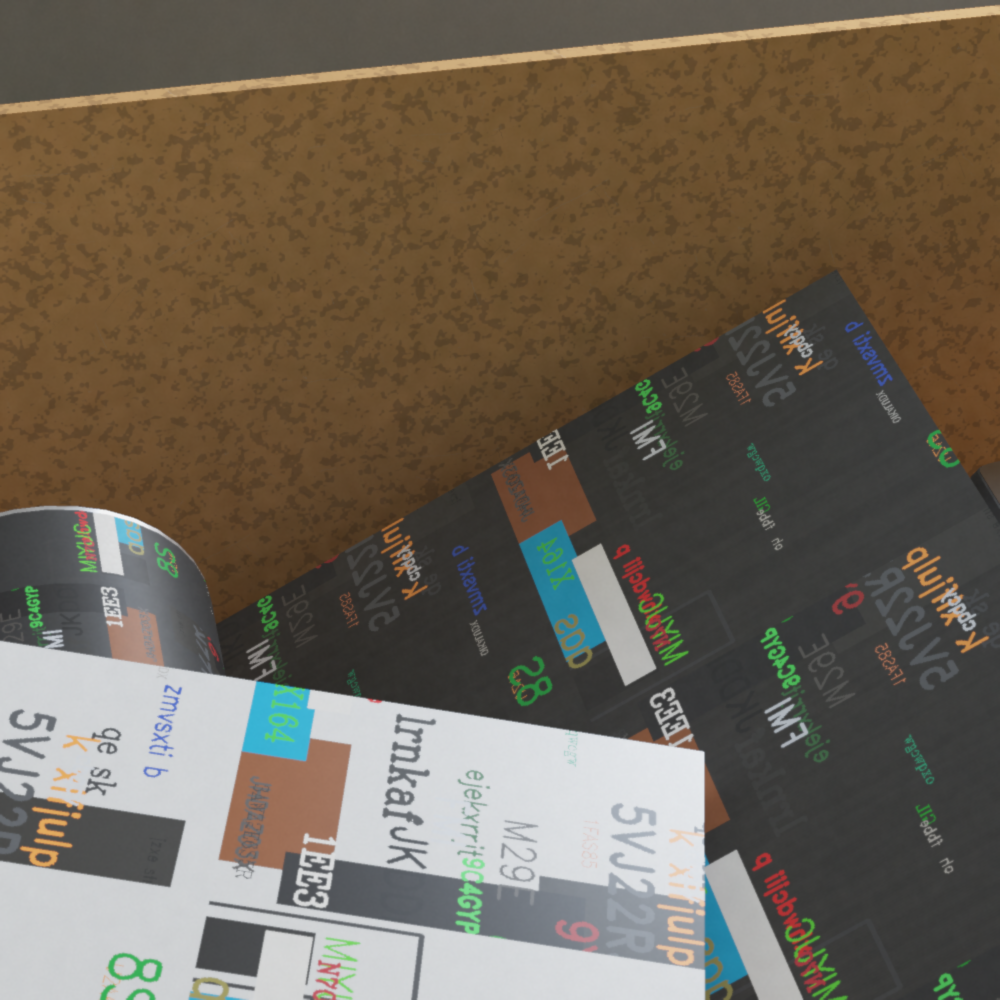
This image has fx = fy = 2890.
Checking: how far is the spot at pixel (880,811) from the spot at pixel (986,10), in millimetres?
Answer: 206 mm.
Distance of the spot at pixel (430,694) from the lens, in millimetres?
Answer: 567 mm.
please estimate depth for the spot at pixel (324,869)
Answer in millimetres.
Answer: 464 mm.
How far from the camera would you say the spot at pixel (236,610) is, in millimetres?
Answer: 661 mm.
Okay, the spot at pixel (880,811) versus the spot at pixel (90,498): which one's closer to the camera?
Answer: The spot at pixel (880,811).
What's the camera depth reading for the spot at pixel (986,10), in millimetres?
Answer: 619 mm.
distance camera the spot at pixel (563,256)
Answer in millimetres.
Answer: 627 mm.
